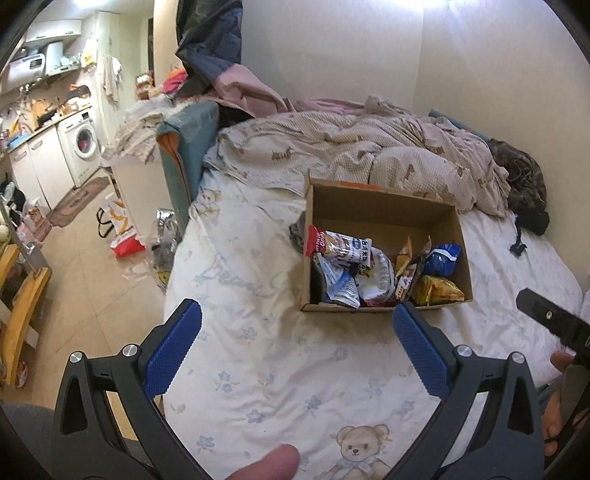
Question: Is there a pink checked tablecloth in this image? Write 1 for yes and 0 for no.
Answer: 0

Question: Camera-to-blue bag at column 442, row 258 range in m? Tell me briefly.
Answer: Roughly 0.316 m from the viewpoint.

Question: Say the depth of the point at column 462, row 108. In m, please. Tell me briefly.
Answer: It's 1.080 m away.

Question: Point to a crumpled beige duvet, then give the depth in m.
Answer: column 368, row 147, 0.657 m

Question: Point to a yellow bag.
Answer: column 436, row 290

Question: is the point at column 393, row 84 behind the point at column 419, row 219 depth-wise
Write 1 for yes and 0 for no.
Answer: 1

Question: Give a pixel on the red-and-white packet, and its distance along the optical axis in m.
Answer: column 337, row 243, 0.308 m

